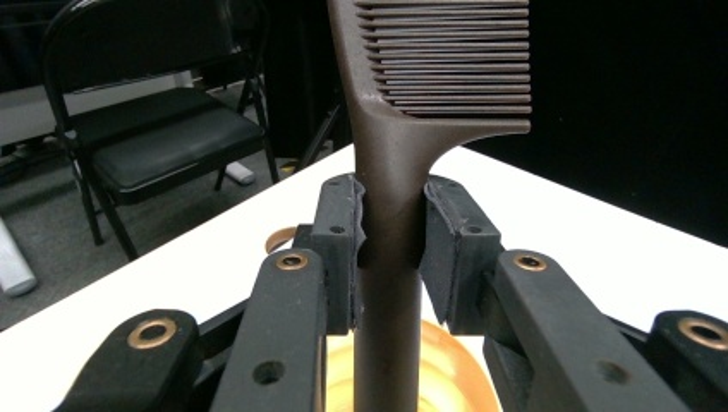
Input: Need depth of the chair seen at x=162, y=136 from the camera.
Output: 89.4 centimetres
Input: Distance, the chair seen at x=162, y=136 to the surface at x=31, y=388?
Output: 76.7 centimetres
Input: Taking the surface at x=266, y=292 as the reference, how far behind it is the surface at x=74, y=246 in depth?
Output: 111.1 centimetres
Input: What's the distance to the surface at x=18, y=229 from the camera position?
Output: 122.0 centimetres
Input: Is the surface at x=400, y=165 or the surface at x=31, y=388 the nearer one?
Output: The surface at x=400, y=165
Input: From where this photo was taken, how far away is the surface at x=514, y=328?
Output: 6.6 centimetres
